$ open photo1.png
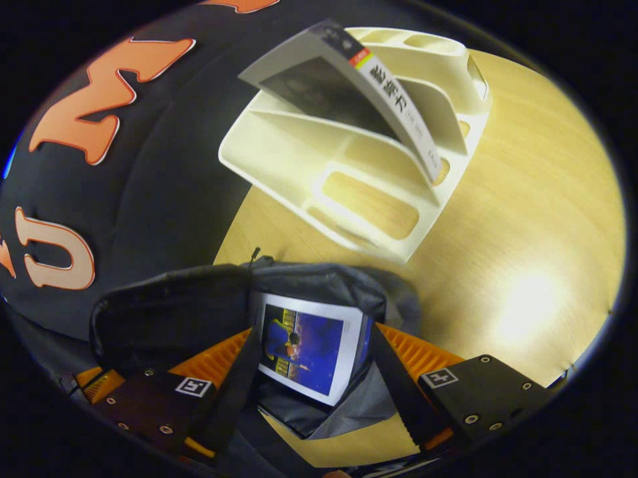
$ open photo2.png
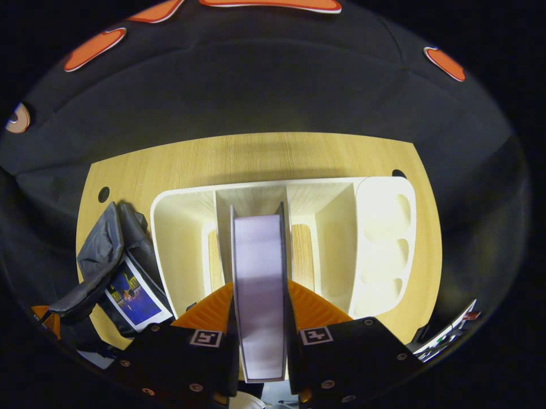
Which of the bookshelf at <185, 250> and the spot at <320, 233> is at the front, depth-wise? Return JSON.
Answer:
{"answer": "bookshelf at <185, 250>"}
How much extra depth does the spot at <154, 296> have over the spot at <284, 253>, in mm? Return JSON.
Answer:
{"answer_mm": 144}
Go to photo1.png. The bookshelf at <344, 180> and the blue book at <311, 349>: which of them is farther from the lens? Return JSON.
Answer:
{"answer": "bookshelf"}
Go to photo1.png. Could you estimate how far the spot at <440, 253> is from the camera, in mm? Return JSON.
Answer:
{"answer_mm": 212}
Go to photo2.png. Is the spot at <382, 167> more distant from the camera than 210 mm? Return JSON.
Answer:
{"answer": true}
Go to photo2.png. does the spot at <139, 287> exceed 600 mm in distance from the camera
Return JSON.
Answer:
{"answer": false}
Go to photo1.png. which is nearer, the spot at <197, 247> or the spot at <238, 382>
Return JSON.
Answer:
{"answer": "spot at <238, 382>"}
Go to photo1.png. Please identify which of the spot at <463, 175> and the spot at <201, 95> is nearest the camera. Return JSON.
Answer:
{"answer": "spot at <463, 175>"}
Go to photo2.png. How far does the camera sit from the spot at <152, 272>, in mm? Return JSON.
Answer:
{"answer_mm": 292}
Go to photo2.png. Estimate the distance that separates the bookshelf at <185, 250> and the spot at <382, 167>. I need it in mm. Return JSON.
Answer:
{"answer_mm": 511}
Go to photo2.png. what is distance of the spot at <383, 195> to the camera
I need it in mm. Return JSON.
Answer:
{"answer_mm": 200}
